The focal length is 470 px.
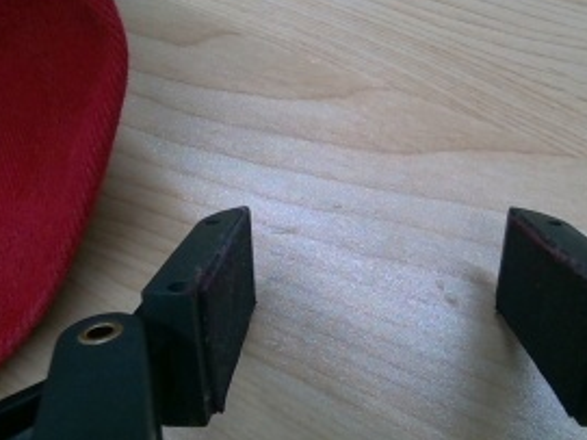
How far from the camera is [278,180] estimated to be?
0.130m

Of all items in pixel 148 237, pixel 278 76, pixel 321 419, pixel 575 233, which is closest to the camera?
pixel 575 233

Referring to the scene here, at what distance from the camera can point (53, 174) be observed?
13.2 cm

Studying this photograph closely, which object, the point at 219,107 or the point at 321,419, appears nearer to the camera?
the point at 321,419

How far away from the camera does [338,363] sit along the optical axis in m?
0.106

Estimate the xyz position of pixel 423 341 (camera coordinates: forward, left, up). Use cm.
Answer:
(10.6, -3.0, -2.8)

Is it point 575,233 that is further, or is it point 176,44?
point 176,44

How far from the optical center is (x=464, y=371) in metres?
0.102

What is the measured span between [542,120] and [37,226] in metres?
0.142

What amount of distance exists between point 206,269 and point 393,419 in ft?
0.181

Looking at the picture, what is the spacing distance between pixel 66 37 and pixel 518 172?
133 mm

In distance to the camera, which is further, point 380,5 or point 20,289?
point 380,5

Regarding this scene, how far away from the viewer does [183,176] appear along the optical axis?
13.3cm

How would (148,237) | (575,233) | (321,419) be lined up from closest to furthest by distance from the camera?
(575,233), (321,419), (148,237)

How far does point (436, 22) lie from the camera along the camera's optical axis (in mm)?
155

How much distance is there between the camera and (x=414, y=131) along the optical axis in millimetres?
135

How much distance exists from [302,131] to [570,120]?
0.080m

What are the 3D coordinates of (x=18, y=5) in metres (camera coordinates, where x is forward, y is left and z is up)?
(0.148, 0.081, 0.063)

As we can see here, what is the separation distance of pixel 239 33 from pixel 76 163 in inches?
2.68

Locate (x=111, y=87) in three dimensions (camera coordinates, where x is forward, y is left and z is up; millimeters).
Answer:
(123, 45, 33)

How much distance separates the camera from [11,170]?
5.39 inches

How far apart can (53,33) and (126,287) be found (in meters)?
0.080

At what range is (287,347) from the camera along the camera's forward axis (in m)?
0.108
